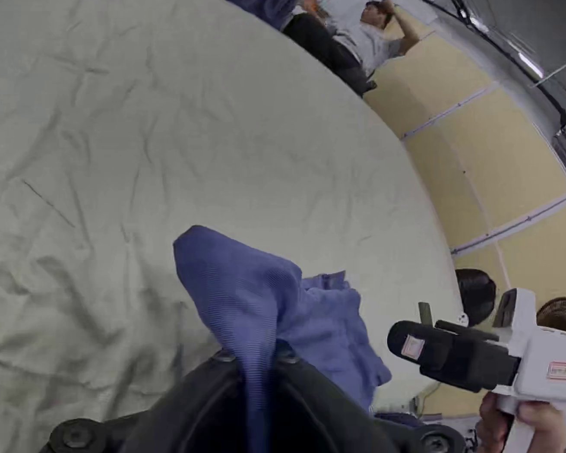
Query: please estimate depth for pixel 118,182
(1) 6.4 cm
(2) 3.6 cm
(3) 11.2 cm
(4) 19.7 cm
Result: 4
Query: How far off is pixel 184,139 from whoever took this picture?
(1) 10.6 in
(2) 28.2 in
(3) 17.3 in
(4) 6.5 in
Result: 1
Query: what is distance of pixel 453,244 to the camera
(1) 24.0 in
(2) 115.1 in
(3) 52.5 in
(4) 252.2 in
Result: 3
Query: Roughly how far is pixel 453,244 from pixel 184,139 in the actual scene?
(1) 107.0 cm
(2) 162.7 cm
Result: 2
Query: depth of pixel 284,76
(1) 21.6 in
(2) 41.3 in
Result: 1
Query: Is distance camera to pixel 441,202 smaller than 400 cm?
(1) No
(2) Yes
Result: 2
